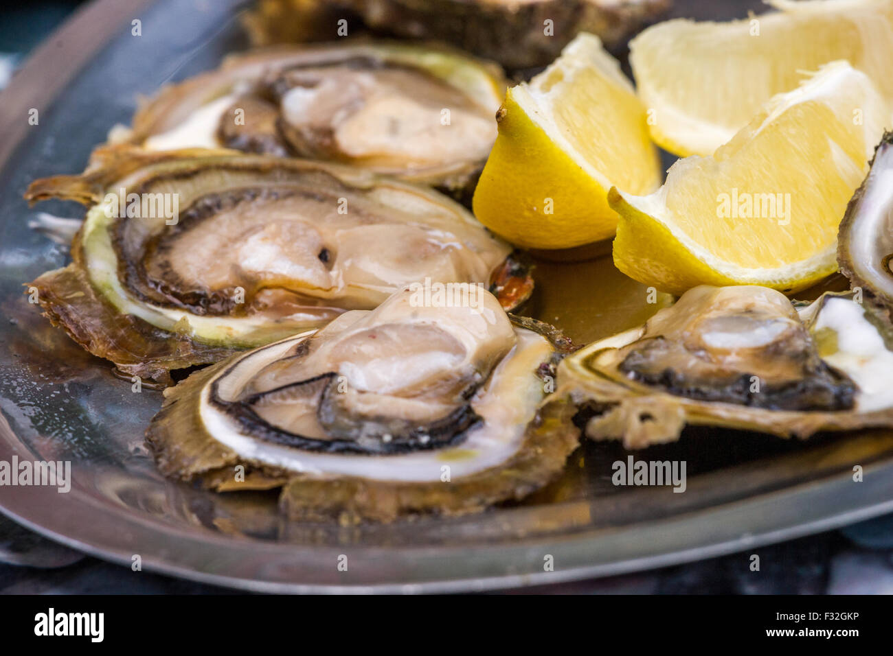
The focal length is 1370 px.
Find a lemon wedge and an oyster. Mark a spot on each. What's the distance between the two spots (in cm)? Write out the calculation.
Lemon wedge: pixel (566, 153), depth ≈ 25.2 cm
Oyster: pixel (247, 251), depth ≈ 25.7 cm
Gap across the image ≈ 6.2 cm
Depth gap = 25.7 − 25.2 = 0.5 cm
Straight-line distance = √(gap across the image² + depth gap²) = √(6.2² + 0.5²) = 6.2 cm
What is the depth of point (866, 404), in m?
0.205
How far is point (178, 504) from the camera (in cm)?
21.3
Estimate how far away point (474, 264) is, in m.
0.262
